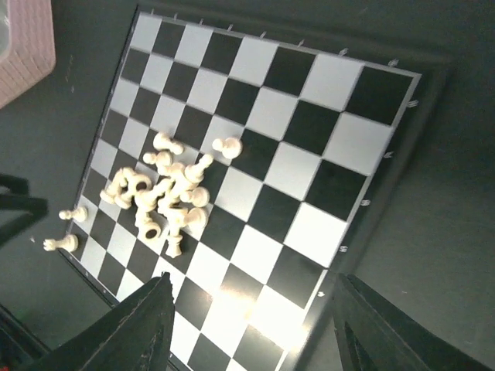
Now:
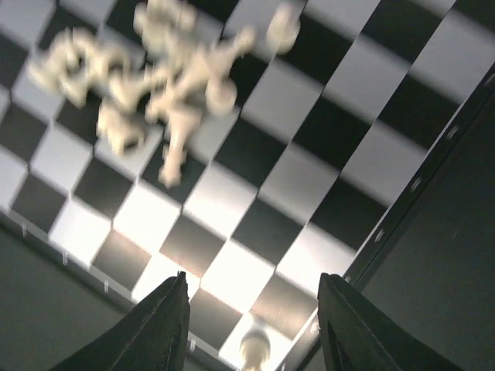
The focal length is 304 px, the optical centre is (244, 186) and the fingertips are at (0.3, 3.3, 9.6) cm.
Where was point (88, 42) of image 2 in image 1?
[130, 173]
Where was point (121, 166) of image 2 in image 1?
[150, 249]
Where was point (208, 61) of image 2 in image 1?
[186, 176]
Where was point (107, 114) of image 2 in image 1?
[138, 216]
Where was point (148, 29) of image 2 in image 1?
[153, 163]
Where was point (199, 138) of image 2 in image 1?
[192, 225]
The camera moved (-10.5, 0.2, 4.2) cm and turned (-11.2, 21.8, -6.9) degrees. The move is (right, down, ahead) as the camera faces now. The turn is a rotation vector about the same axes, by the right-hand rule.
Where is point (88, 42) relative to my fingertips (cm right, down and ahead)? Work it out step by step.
In image 1: (130, 173)
Lens distortion: small
Corrected for the turn = (130, 173) rotated by (11.2, -21.8, 6.9) degrees = (-34, 73)
Parallax in x = -34 - 88 = -122 px
Pixels from centre = -34 - 244 = -278 px
Depth = (focal length * move right - pixels from centre * move ahead) / parallax = (304 * (-10.5) - (-278) * 4.2) / (-122) = (-3192 - (-1167.6)) / (-122) = -2024.4 / (-122) = 16.6 cm
Right of the camera ~ -8.6 cm
Down from the camera ~ -8.0 cm
From the fingertips = (right, down, depth) - fingertips = (-8.6, -8.0, 16.6) - (0.3, 3.3, 9.6) = (-8.9, -11.3, 7.0) cm
Between the fingers? no
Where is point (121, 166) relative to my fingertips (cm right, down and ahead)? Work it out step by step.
In image 1: (150, 249)
Lens distortion: small
Corrected for the turn = (150, 249) rotated by (11.2, -21.8, 6.9) degrees = (-3, 173)
Parallax in x = -3 - 121 = -124 px
Pixels from centre = -3 - 244 = -247 px
Depth = (focal length * move right - pixels from centre * move ahead) / parallax = (304 * (-10.5) - (-247) * 4.2) / (-124) = (-3192 - (-1037.4)) / (-124) = -2154.6 / (-124) = 17.4 cm
Right of the camera = (x - centre x) * depth / focal length = (121 - 244) * 17.4 / 304 = -7.0 cm
Down from the camera = (y - centre y) * depth / focal length = (166 - 186) * 17.4 / 304 = -1.1 cm
From the fingertips = (right, down, depth) - fingertips = (-7.0, -1.1, 17.4) - (0.3, 3.3, 9.6) = (-7.3, -4.4, 7.8) cm
Between the fingers? no
